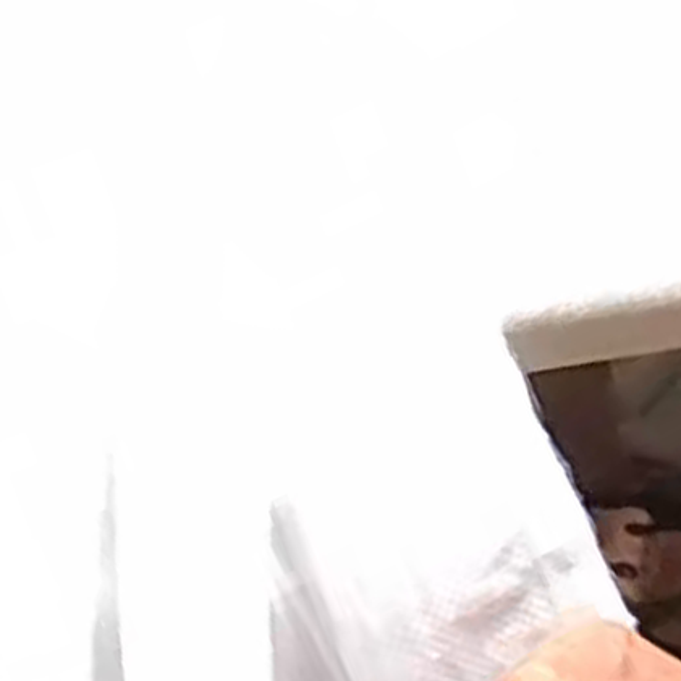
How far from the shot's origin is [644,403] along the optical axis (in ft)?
1.97

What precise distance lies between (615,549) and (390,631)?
8.81 inches

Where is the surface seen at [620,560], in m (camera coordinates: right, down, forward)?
(0.119, 0.094, 0.515)

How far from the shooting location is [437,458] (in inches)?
13.22

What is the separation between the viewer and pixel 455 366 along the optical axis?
34.4 centimetres

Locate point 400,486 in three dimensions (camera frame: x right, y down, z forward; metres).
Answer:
(0.016, 0.039, 0.331)

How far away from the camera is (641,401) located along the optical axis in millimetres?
602

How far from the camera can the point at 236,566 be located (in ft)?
1.04

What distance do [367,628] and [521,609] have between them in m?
0.05

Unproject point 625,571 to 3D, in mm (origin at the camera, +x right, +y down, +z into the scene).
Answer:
(121, 98, 513)

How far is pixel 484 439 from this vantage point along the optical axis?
33.9 centimetres

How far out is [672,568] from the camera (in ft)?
1.69

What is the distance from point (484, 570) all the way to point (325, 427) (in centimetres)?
5.9

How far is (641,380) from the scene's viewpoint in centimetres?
60.2

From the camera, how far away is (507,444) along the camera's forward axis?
34.0 centimetres
